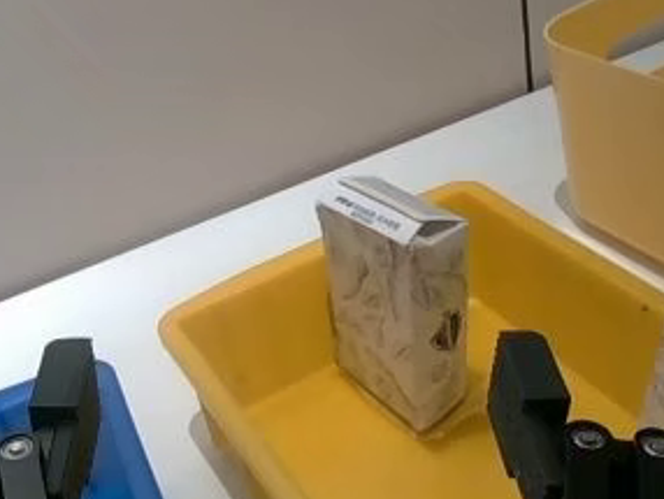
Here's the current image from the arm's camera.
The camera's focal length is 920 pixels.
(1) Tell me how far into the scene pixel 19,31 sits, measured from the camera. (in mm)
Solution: approximately 505 mm
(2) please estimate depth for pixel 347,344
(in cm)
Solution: approximately 45 cm
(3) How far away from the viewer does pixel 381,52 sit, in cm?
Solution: approximately 65 cm
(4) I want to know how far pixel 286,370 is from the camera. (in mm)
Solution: approximately 461 mm
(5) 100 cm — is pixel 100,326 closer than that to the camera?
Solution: yes
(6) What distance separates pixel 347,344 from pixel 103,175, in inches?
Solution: approximately 9 in
